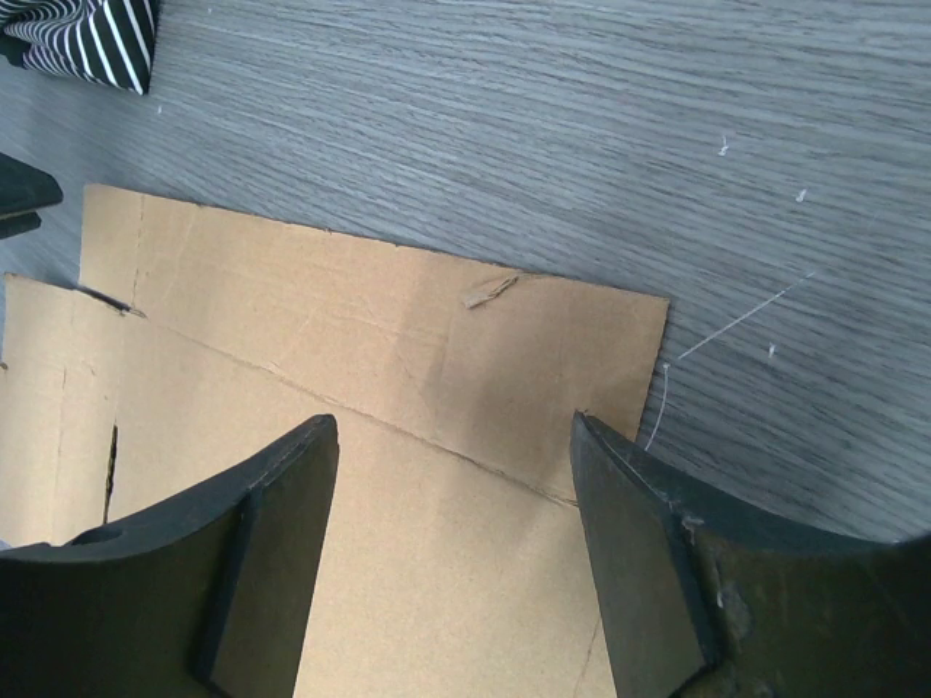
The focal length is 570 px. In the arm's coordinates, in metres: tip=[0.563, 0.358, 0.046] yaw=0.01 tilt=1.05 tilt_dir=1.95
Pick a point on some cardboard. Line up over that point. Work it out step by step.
Cardboard: pixel (451, 364)
Spot straight below the gripper: (492, 420)
Offset right in the picture ≈ -0.015 m
Offset up in the picture ≈ 0.017 m
Picture right, in the arm's axes = (cos(yaw), sin(yaw)) = (cos(0.01), sin(0.01)) = (1.000, 0.010)
Picture up, in the arm's axes = (-sin(yaw), cos(yaw)) = (-0.010, 1.000)
Move = offset right × picture right + offset up × picture up = -0.015 × (1.000, 0.010) + 0.017 × (-0.010, 1.000) = (-0.015, 0.017) m
New position = tip + move = (0.563, 0.358) + (-0.015, 0.017) = (0.548, 0.375) m
Length of the move = √((-0.015)² + 0.017²) = 0.023 m
Already lined up (within 0.02 m)? 0.023 ≥ 0.02, so no
